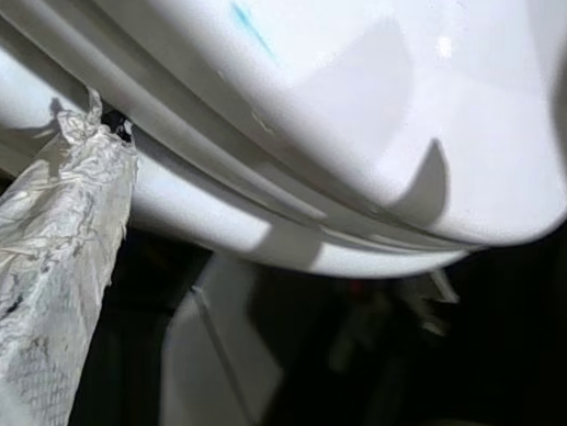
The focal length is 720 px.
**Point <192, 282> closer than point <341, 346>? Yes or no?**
Yes

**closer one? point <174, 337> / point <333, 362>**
Point <174, 337>

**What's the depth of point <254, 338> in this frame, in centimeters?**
40.8 cm

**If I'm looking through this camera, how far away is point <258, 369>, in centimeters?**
41.0 cm

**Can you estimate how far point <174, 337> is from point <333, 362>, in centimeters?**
14.6 cm

